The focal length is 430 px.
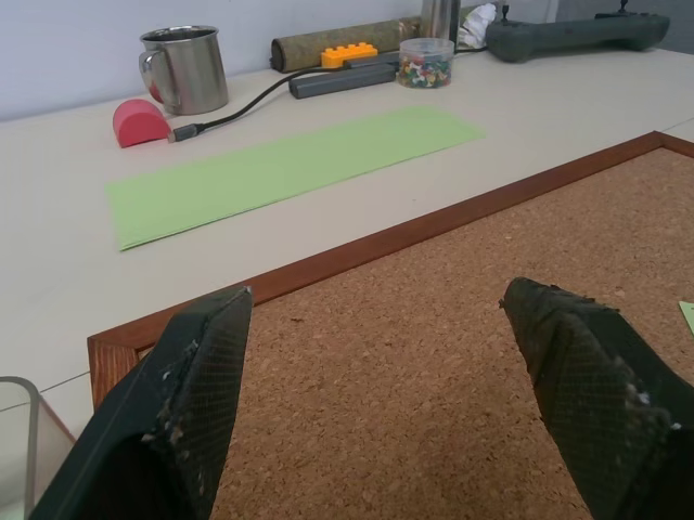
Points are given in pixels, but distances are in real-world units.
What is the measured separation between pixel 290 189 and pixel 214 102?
0.688ft

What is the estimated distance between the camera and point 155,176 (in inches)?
13.16

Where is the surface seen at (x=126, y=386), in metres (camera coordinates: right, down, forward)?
(-0.033, 0.018, 0.063)

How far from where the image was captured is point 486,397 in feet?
0.52

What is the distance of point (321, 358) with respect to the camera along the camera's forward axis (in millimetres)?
175

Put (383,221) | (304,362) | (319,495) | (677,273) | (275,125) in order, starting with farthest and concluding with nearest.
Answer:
1. (275,125)
2. (383,221)
3. (677,273)
4. (304,362)
5. (319,495)

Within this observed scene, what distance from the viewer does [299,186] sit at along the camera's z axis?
0.31m

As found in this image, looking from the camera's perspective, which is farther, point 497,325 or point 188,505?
point 497,325

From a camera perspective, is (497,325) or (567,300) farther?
(497,325)

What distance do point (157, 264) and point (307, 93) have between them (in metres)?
0.31

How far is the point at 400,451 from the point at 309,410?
0.117 ft

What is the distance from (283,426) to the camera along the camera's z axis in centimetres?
15.2

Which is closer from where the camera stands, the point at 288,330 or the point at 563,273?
the point at 288,330

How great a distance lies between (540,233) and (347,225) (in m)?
0.11

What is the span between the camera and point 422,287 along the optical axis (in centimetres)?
20.5

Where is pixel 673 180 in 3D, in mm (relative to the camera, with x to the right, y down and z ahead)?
(210, -54, 275)

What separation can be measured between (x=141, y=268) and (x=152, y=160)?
156 millimetres

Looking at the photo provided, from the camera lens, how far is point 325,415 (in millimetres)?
154

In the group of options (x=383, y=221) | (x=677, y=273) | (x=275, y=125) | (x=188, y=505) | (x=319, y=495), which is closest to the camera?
(x=188, y=505)

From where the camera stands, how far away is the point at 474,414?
0.499ft

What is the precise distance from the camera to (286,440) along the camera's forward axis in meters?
0.15

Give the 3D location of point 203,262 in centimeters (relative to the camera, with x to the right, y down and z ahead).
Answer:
(-8.3, -0.1, 24.2)

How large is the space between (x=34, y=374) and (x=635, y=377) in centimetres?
21.6
